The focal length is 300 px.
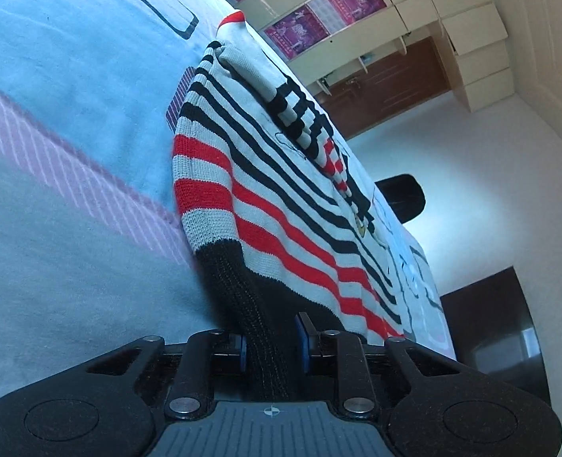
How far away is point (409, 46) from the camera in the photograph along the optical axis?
2.71 m

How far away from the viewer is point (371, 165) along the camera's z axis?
138.48 inches

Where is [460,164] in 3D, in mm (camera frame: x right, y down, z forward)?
(1951, -731, 2765)

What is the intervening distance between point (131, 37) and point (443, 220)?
119.65 inches

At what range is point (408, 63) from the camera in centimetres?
291.0

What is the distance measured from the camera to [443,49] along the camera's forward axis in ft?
8.21

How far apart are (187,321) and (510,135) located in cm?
369.1

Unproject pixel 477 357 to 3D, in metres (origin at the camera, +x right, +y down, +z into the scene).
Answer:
(1.411, 0.873, 1.624)

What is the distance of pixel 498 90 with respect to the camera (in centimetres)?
256.6

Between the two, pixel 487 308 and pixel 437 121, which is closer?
pixel 487 308

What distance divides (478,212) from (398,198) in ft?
2.81

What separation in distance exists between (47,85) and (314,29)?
280.5 cm

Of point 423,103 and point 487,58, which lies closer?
point 487,58

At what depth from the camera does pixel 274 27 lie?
2.22 metres

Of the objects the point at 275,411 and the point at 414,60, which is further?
the point at 414,60

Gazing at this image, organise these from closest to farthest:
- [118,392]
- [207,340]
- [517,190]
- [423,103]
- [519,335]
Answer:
[118,392], [207,340], [519,335], [517,190], [423,103]

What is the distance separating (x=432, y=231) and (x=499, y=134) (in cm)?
147.5

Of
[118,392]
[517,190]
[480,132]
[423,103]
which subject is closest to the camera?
[118,392]

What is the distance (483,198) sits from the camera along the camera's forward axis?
2.47 m

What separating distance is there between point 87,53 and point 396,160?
3608 mm

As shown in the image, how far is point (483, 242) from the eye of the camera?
2303 millimetres

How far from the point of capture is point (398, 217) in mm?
2880

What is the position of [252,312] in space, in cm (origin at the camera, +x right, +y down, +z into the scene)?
(-1.2, 3.7, 12.6)
